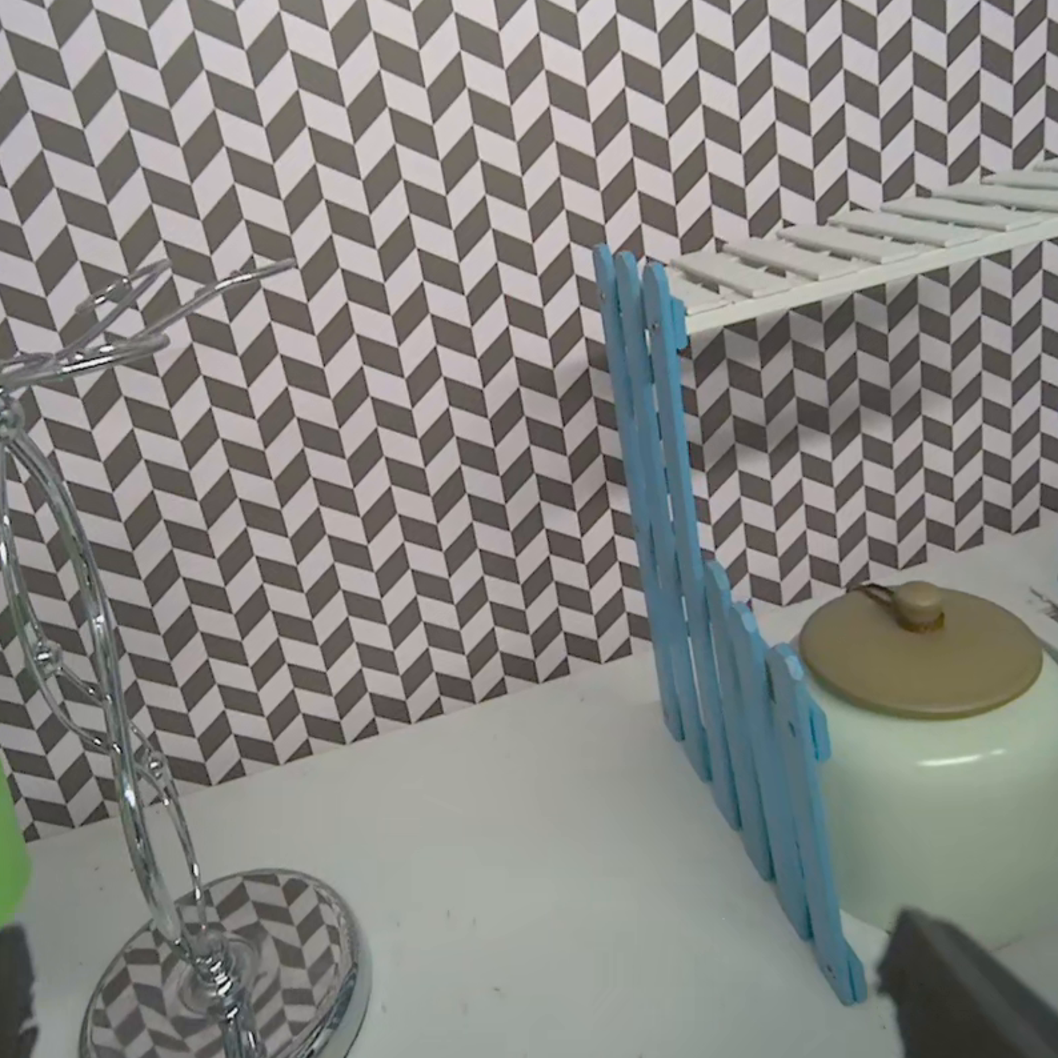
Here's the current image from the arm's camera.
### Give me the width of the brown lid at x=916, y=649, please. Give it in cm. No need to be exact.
6 centimeters.

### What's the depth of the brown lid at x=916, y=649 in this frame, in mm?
398 millimeters.

